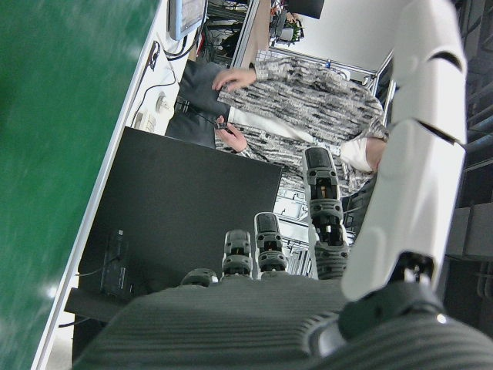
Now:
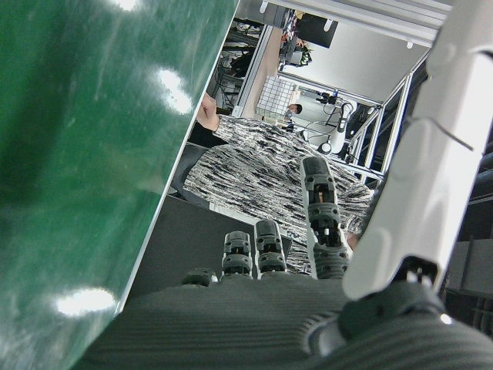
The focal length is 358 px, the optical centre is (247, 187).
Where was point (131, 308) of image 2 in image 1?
on the gripper
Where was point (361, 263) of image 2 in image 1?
on the gripper
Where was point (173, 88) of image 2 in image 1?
out of view
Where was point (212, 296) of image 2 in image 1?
on the gripper
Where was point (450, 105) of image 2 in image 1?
moved
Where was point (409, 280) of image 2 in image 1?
on the gripper
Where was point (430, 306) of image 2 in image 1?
on the gripper
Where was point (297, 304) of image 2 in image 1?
on the gripper
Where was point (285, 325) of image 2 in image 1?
on the gripper
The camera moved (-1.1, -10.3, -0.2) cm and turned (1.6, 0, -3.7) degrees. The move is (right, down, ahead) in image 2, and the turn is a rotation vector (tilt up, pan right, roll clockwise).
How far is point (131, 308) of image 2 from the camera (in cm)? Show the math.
In image 1: it moves with the camera, so can't triangulate
Depth: about 8.8 cm
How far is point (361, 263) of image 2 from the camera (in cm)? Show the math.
In image 1: it moves with the camera, so can't triangulate
Depth: about 7.7 cm
